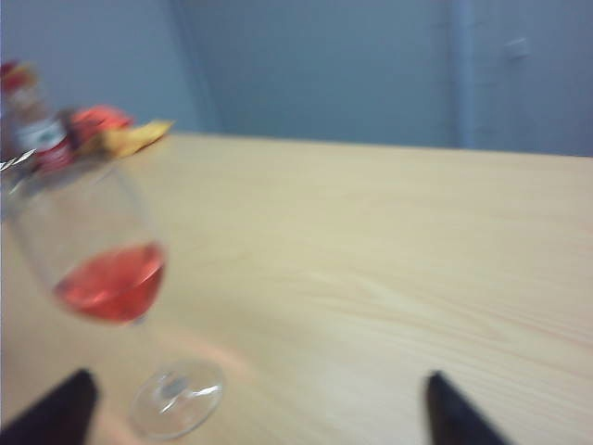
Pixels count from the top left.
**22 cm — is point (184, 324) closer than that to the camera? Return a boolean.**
false

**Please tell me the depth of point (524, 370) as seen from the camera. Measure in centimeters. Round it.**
32 cm

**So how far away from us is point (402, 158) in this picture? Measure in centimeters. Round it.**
75 cm

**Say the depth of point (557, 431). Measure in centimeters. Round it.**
28 cm

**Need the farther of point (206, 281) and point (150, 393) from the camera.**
point (206, 281)

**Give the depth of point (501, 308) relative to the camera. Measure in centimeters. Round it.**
39 cm

